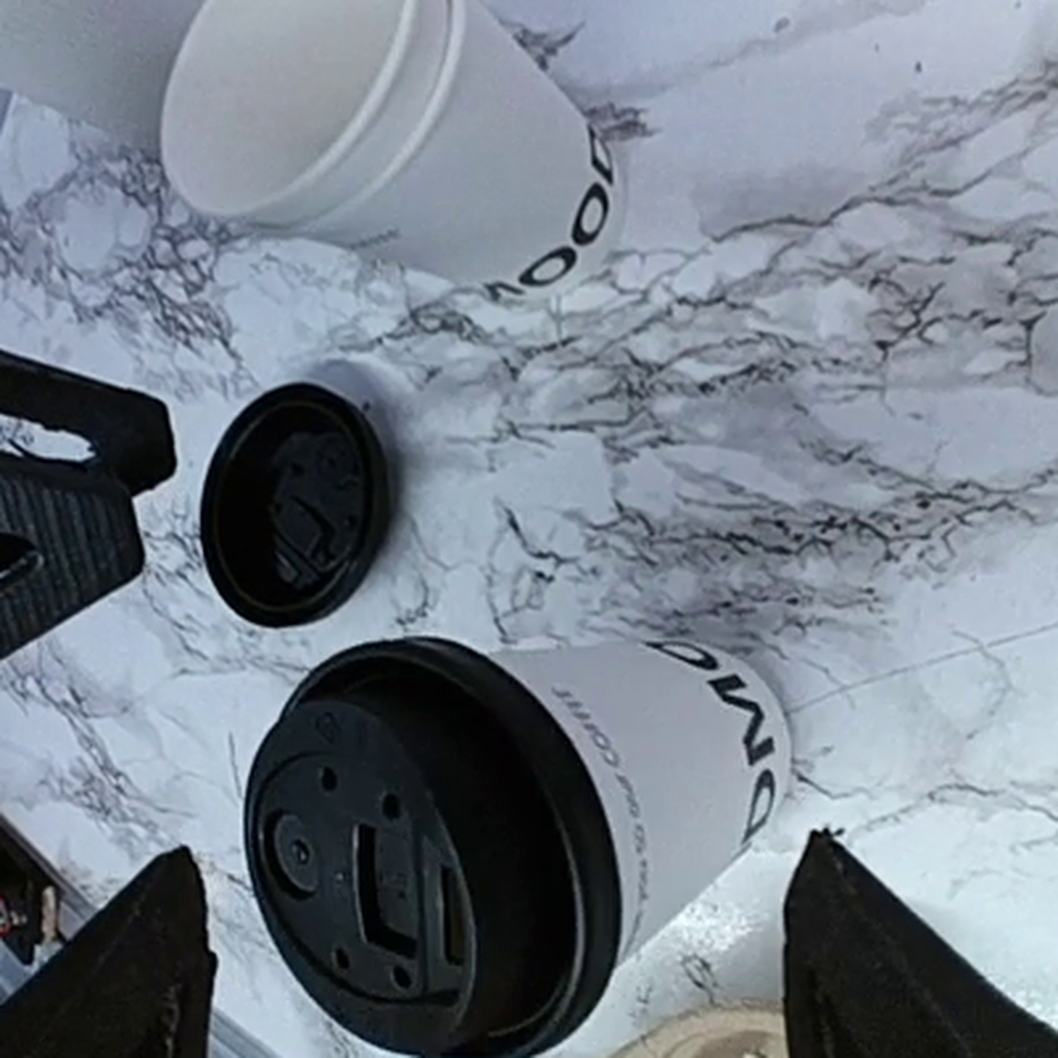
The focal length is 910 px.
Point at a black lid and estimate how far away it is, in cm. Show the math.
Location: (294, 521)
Endpoints: (245, 618), (343, 399)
Size in the image = √((343 − 245)² + (618 − 399)²) = 240 px
Real size ≈ 9.0 cm
Depth = focal length × real size / size in the image = 910 × 9.0 / 240 = 34.1 cm
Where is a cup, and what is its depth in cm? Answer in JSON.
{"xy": [436, 104], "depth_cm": 19.1}
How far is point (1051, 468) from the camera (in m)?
0.203
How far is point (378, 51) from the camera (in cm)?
19.8
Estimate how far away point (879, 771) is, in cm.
21.6
